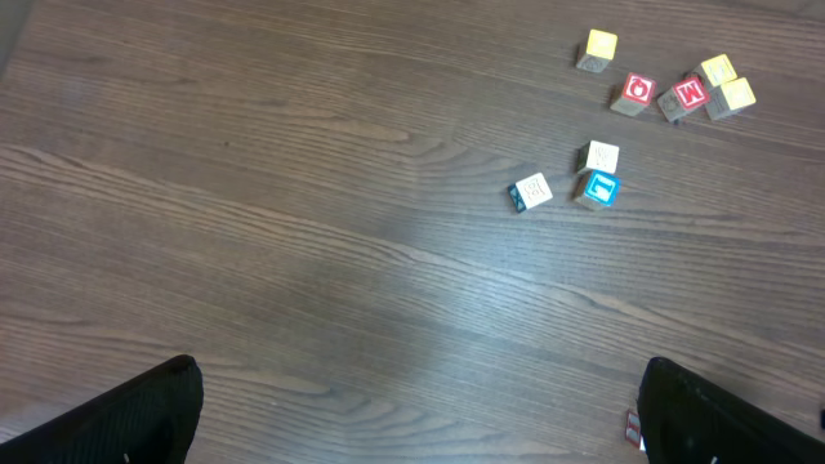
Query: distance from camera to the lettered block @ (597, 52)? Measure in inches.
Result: 17.7 in
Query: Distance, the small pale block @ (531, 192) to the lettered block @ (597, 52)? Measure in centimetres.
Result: 17.4 cm
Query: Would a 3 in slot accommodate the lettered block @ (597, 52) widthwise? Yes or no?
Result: yes
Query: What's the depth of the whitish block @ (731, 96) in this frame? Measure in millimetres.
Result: 442 mm
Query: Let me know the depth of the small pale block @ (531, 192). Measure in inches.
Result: 16.8 in
